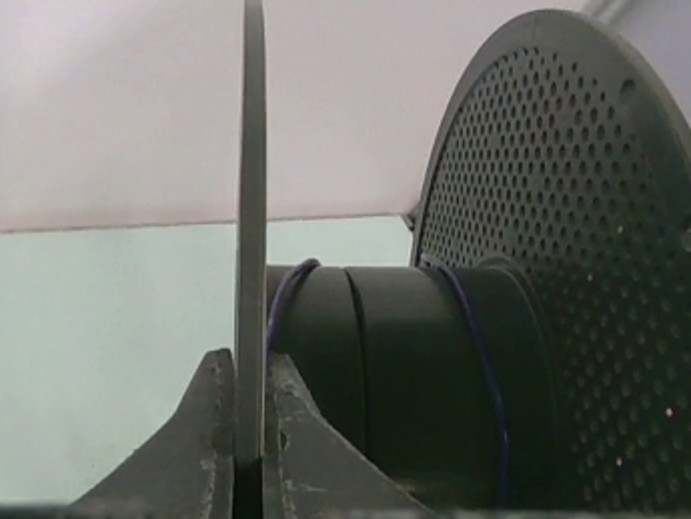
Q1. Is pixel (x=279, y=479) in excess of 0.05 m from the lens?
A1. yep

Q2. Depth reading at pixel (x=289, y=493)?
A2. 0.082 m

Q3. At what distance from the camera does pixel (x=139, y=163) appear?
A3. 0.752 m

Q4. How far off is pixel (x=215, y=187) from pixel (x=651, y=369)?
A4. 0.747 m

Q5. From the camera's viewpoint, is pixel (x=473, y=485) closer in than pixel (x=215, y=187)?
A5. yep

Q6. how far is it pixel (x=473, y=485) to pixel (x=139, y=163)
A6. 0.645 m

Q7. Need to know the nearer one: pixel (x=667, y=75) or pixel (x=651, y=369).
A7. pixel (x=651, y=369)

